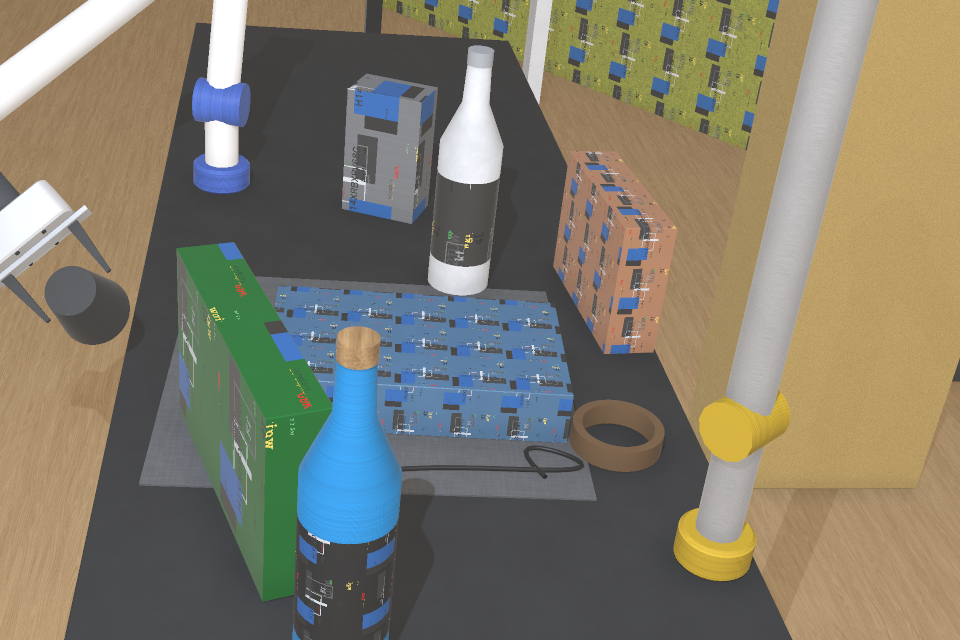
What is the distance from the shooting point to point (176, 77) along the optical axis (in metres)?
4.560

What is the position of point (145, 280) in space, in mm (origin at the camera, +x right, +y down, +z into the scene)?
(-403, -48, 1518)

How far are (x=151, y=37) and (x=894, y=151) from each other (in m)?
3.387

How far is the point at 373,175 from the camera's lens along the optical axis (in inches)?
67.27

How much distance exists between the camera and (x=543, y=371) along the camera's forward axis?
1310 mm

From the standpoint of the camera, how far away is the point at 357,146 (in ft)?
5.563

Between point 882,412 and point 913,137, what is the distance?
622 mm

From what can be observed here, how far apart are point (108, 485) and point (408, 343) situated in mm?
339

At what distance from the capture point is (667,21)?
4565 mm

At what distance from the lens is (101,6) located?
1477 mm

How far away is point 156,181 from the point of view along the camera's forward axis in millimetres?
3773

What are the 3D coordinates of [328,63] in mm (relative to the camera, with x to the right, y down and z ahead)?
(-273, -463, 2274)

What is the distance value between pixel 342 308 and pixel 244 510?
35.7 cm

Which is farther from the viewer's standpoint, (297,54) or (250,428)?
(297,54)

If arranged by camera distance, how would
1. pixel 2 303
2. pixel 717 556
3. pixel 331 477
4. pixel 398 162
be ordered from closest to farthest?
pixel 331 477
pixel 717 556
pixel 398 162
pixel 2 303

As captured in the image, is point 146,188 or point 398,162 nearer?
point 398,162

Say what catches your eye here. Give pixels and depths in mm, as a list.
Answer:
- bottle (348, 508): 892 mm

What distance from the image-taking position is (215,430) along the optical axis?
114.1 centimetres
